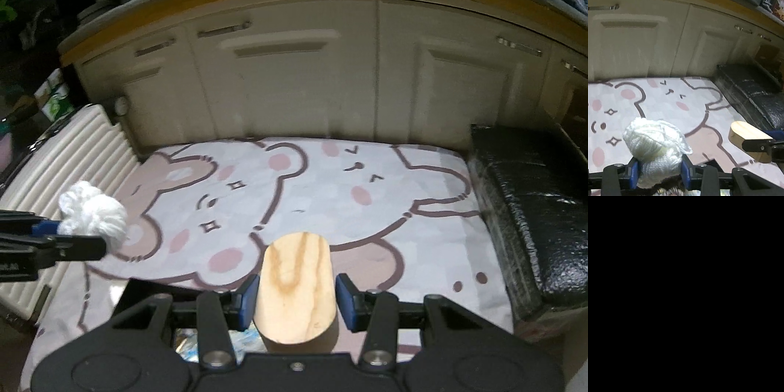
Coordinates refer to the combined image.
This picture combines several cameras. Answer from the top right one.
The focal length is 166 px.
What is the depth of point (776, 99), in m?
0.523
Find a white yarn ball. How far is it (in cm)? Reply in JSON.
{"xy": [655, 141], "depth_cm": 11.7}
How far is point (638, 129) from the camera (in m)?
0.120
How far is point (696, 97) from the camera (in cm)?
52.2
